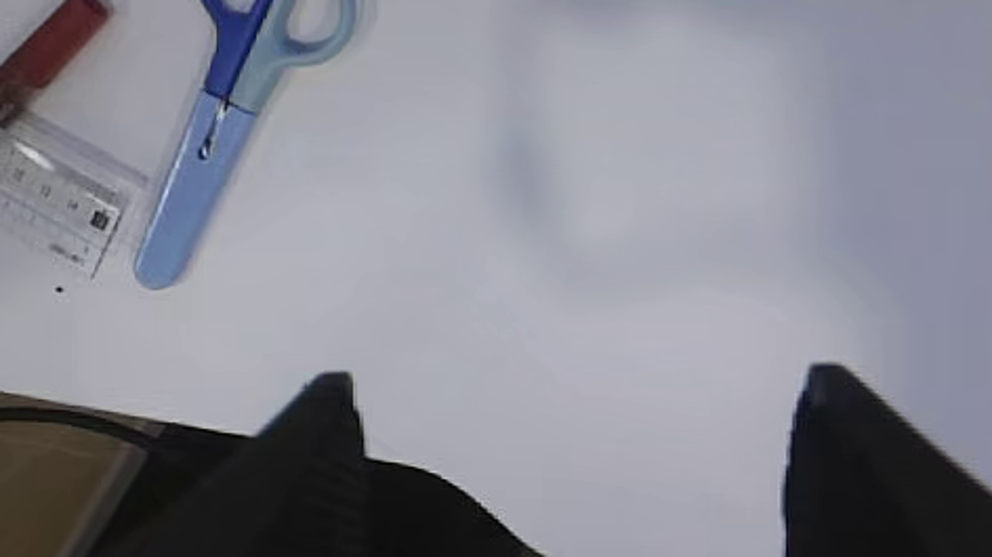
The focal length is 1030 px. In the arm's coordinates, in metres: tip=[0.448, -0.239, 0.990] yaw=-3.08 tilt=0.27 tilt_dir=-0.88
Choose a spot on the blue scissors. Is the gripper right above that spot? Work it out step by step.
Blue scissors: pixel (228, 95)
Where the gripper would land: (662, 130)
Offset right in the picture ≈ -0.135 m
Offset up in the picture ≈ 0.009 m
Picture right, in the arm's axes = (cos(yaw), sin(yaw)) = (cos(-3.08), sin(-3.08)) = (-0.998, -0.062)
Picture up, in the arm's axes = (-sin(yaw), cos(yaw)) = (0.062, -0.998)
Move = offset right × picture right + offset up × picture up = -0.135 × (-0.998, -0.062) + 0.009 × (0.062, -0.998) = (0.135, -0.001) m
Target = tip + move = (0.448, -0.239) + (0.135, -0.001) = (0.583, -0.240) m
Distance to move = √(0.135² + (-0.001)²) = 0.135 m
Lined up (within 0.02 m)? 0.135 ≥ 0.02, so no
